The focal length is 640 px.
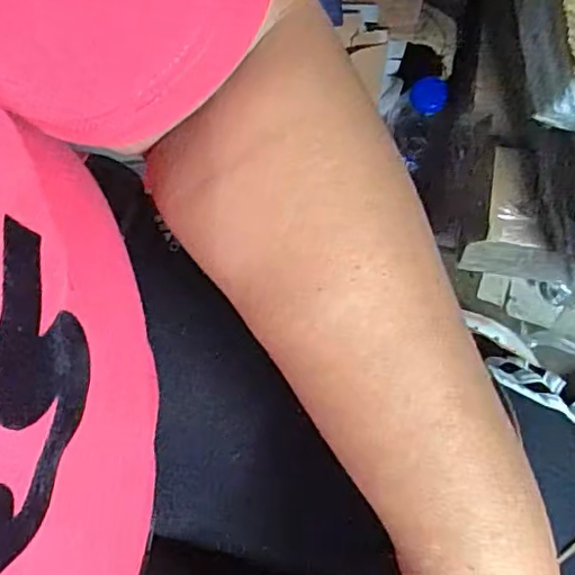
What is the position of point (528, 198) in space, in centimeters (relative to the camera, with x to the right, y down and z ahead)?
(20.0, -7.5, 55.3)

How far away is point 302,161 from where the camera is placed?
19.6 cm

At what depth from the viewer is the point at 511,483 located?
7.92 inches

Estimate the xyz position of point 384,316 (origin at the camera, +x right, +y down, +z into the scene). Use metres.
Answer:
(0.029, 0.009, 0.198)

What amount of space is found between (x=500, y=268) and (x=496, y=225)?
0.087 metres

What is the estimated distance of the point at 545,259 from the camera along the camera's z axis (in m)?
0.569

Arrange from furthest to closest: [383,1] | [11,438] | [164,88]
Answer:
[383,1], [164,88], [11,438]

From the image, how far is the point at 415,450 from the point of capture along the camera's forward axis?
19.9cm

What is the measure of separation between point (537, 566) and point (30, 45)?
8.26 inches

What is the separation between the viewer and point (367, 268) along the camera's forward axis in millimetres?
197

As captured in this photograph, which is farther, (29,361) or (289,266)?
(289,266)

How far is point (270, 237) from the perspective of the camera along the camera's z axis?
0.201m

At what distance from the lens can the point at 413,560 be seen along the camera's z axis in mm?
206

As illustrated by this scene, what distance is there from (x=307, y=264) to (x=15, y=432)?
97 mm

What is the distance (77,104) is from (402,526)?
16.2 cm

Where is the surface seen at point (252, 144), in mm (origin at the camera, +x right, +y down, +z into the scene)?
(-11, -45, 198)

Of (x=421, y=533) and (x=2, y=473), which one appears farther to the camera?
(x=421, y=533)

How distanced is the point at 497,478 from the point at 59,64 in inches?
6.94

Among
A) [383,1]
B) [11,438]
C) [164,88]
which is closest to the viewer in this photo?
[11,438]

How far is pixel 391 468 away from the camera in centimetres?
20.4

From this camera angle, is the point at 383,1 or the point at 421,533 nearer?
the point at 421,533

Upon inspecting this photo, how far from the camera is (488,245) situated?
0.572 metres

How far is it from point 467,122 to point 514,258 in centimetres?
12.8
